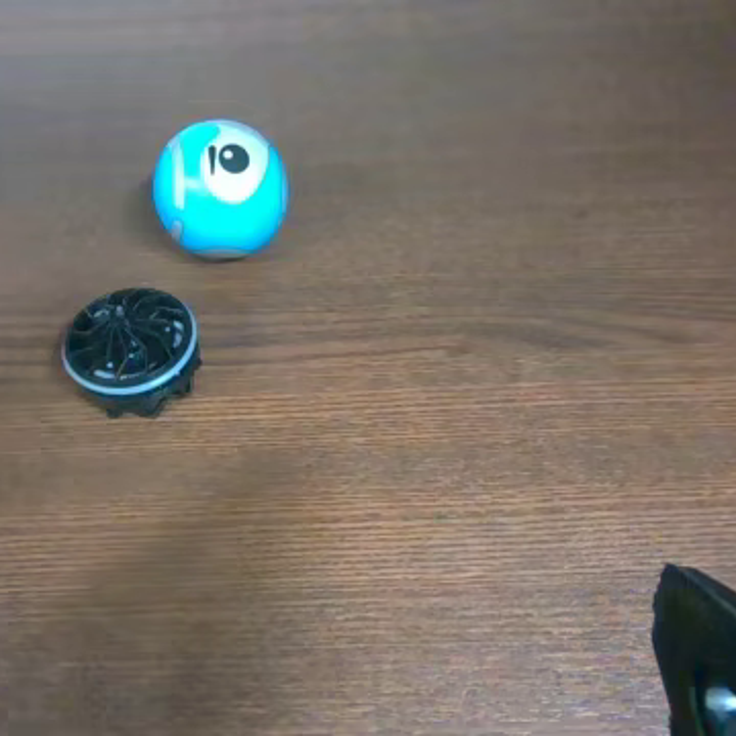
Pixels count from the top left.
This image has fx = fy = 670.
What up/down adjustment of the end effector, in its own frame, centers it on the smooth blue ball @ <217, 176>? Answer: up 2.9 centimetres
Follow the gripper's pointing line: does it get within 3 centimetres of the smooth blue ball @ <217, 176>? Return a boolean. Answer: false
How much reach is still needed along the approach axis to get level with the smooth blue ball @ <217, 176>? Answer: 20.8 centimetres
